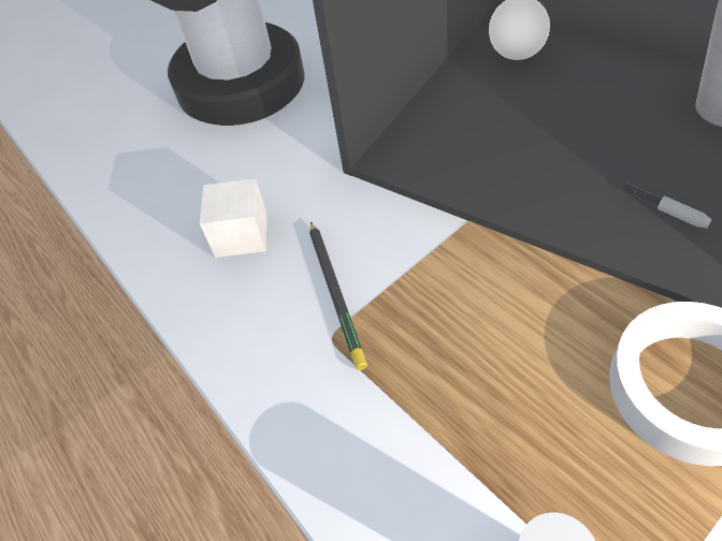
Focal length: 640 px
How far back from the lens is the pencil located at (337, 300) in centimetres? Format: JSON
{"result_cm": 46.9}
Please identify which of the plug located at (672, 207) and the ball located at (519, 28) is nearest the camera. Format: JSON
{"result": "plug"}
How far apart, point to point, are the plug located at (672, 207) and the surface at (601, 14) in centimetres? Format: JSON
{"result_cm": 24.6}
Which one's further back, the surface at (347, 52) or the surface at (254, 45)? Format: JSON
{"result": "surface at (254, 45)"}
What's the range from the camera to the surface at (601, 14) in centimetres? Format: JSON
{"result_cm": 61.5}
